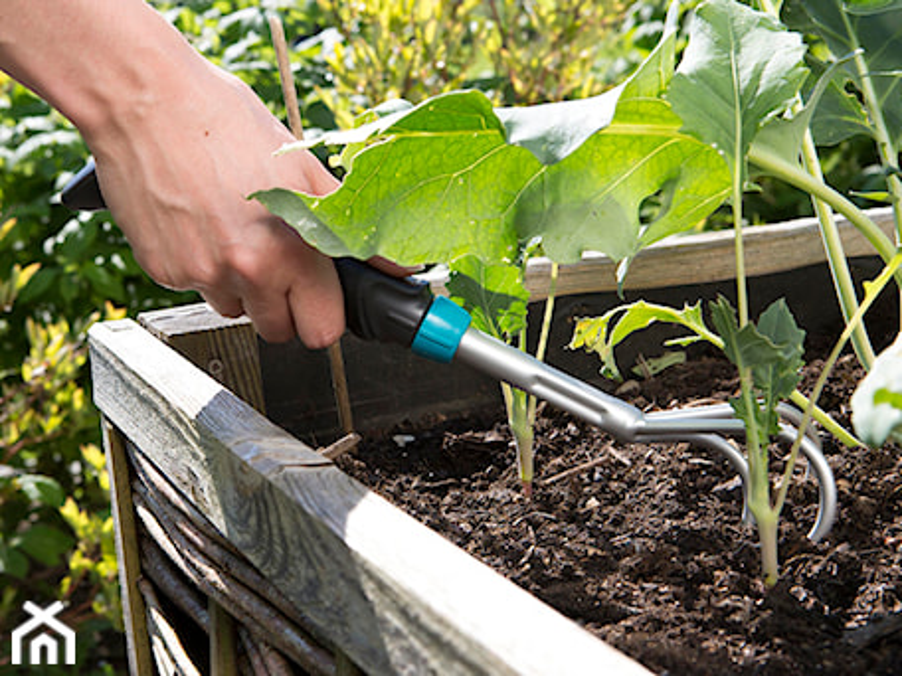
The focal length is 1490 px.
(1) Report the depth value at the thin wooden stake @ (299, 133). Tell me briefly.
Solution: About 675 mm.
